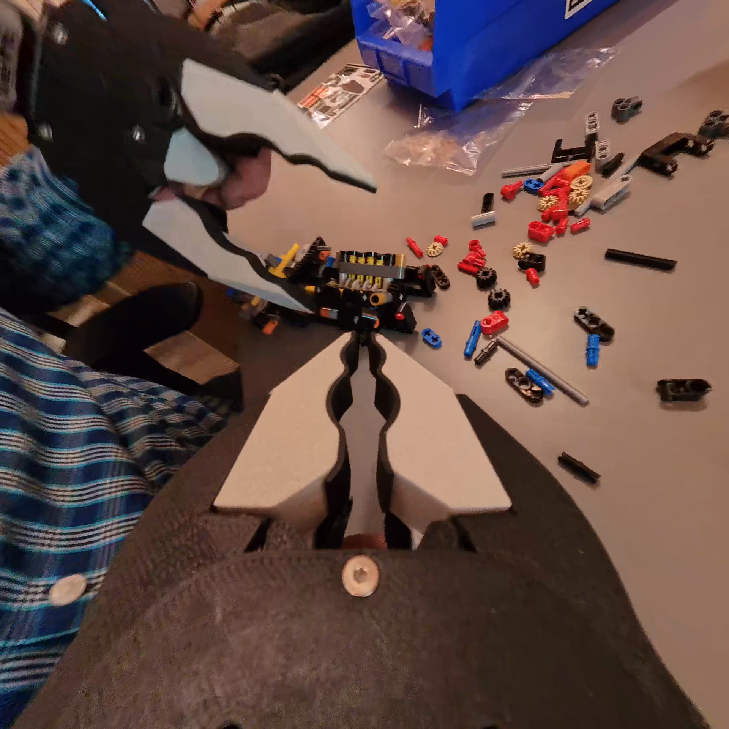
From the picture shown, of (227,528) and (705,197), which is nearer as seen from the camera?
(227,528)

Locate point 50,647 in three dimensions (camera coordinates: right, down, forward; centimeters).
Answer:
(-11.4, 10.3, 11.1)

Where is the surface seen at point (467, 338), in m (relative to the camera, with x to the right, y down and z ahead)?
(0.065, -0.016, 0.192)

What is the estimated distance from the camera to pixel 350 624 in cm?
4.4

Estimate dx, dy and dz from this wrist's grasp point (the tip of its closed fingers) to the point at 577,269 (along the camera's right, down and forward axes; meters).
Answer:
(0.127, -0.042, 0.031)

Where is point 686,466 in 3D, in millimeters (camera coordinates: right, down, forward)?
(132, 42, 125)

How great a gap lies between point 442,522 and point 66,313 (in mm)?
772

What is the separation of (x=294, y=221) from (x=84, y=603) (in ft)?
1.125

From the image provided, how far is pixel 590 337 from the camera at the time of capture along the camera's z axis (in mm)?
158

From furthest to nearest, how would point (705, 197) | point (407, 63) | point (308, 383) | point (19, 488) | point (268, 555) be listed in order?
point (407, 63) → point (705, 197) → point (19, 488) → point (308, 383) → point (268, 555)

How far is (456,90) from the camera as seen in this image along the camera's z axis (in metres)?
0.292

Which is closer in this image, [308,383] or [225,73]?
[308,383]

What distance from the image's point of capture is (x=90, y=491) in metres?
0.147

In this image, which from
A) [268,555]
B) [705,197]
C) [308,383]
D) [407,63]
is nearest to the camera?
[268,555]

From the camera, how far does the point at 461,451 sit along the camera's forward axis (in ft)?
0.250

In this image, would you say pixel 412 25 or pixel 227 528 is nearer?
pixel 227 528

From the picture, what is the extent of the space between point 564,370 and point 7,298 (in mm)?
452

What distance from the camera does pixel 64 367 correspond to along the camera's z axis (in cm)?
19.1

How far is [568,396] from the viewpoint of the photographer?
15.4 centimetres

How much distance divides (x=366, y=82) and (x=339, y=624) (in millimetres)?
600

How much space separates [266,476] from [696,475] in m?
0.165

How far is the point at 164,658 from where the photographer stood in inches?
1.61

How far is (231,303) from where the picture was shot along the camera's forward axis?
683 millimetres

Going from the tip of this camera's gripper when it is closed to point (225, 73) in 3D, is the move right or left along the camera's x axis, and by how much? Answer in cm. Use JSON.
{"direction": "left", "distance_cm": 6.5}

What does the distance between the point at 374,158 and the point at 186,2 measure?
2.578 m

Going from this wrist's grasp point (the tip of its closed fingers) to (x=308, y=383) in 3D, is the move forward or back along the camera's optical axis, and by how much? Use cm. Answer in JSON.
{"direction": "back", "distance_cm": 5.4}

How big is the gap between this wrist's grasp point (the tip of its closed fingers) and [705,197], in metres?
0.207
